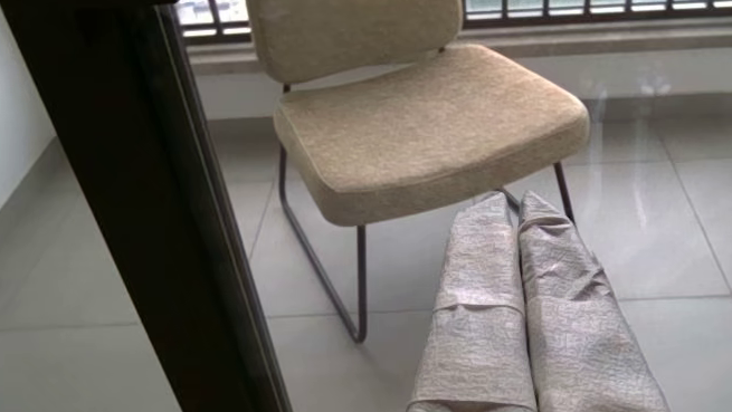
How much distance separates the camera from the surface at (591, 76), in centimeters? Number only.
220.8
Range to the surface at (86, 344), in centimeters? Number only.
175.1
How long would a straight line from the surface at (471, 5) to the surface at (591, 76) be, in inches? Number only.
16.8
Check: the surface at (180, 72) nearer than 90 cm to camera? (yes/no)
yes
